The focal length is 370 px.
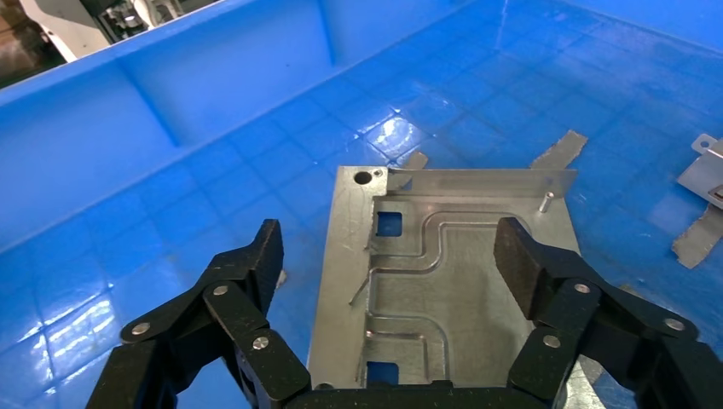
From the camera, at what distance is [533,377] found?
7.8 cm

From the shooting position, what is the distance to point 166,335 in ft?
0.321
